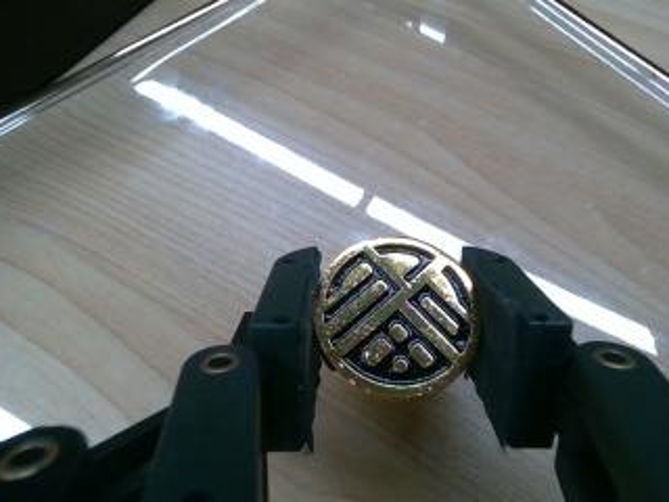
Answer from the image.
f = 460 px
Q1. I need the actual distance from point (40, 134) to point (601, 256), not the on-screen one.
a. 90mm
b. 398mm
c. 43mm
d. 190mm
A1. d

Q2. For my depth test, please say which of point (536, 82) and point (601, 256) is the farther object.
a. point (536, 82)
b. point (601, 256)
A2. a

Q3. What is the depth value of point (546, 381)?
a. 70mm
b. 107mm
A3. a

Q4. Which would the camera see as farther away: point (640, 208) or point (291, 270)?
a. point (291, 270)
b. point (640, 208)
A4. b

